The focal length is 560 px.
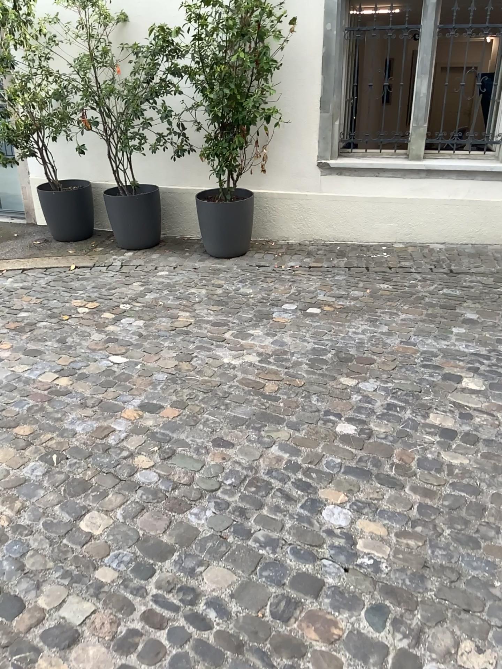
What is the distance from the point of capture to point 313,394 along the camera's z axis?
2.83m

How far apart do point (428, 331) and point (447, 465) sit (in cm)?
133

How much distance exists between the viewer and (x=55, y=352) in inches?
133

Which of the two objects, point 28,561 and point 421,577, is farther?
point 28,561

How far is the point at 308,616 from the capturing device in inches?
65.2

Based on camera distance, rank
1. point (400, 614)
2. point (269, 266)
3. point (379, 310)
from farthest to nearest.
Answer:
point (269, 266)
point (379, 310)
point (400, 614)

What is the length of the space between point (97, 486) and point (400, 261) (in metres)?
3.53

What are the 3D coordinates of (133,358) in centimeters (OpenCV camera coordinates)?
(-69, 18, 327)

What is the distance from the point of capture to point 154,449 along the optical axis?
2.45 m

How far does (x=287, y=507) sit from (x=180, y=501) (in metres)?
0.41

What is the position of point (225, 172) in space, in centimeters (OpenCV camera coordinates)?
(-22, -137, 492)

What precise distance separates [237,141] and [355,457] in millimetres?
3297

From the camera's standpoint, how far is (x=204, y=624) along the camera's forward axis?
5.42 ft

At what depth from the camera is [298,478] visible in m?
2.23

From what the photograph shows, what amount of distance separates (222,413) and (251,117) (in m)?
2.81

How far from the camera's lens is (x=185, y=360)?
127 inches

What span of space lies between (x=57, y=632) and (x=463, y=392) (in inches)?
81.5

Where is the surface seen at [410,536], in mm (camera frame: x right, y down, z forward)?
(555, 721, 1923)

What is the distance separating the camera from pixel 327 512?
2.05 meters

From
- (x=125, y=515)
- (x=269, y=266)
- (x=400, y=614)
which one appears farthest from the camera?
(x=269, y=266)

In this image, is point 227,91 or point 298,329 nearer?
point 298,329

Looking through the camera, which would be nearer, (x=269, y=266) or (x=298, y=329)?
(x=298, y=329)

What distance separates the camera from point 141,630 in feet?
5.39
